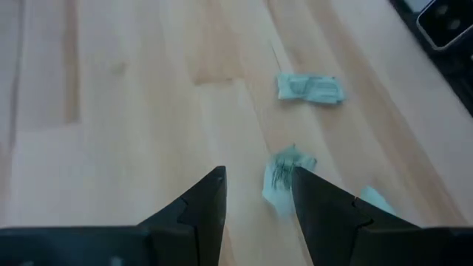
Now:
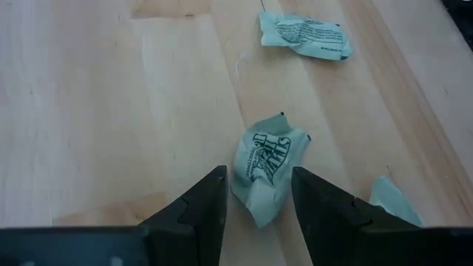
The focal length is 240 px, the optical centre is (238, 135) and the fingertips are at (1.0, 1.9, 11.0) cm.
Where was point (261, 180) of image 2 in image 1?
[281, 192]
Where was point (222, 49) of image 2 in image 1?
[252, 103]
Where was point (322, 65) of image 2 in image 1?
[324, 107]
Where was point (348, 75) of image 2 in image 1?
[344, 113]
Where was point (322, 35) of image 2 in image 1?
[322, 86]
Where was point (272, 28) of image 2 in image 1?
[285, 85]
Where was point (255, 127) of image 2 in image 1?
[276, 155]
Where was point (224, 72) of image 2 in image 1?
[254, 119]
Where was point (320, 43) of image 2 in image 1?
[321, 92]
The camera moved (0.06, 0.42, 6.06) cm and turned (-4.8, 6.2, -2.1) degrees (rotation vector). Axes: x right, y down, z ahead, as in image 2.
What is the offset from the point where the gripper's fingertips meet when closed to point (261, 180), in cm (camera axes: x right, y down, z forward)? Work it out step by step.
Match in image 1: (281, 192)
Lens distortion: small, but the parallax is too slight for a reliable depth
Depth ~ 10.0 cm
Right of the camera = (x - centre x) * depth / focal length = (261 - 238) * 10.0 / 240 = 1.0 cm
Down from the camera = (y - centre y) * depth / focal length = (180 - 135) * 10.0 / 240 = 1.9 cm
Offset = (right, down, depth) - fingertips = (1.0, 1.9, 10.0) - (1.0, 1.9, 11.0) = (0.0, 0.0, -1.0) cm
Between the fingers? yes
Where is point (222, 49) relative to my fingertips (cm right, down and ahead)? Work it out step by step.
Match in image 1: (252, 103)
Lens distortion: small
Corrected for the turn = (252, 103) rotated by (4.8, -6.2, 2.1) degrees = (228, 82)
Shift in y = 82 - 49 = 33 px
Pixels from centre = 82 - 135 = -53 px
Depth = (focal length * move down - pixels from centre * move ahead) / shift = (240 * 0.42 - (-53) * 6.06) / 33 = (100.8 - (-321.18)) / 33 = 421.98 / 33 = 12.8 cm
Right of the camera = (x - centre x) * depth / focal length = (222 - 238) * 12.8 / 240 = -0.9 cm
Down from the camera = (y - centre y) * depth / focal length = (49 - 135) * 12.8 / 240 = -4.6 cm
Offset = (right, down, depth) - fingertips = (-0.9, -4.6, 12.8) - (1.0, 1.9, 11.0) = (-1.9, -6.5, 1.8) cm
Between the fingers? no
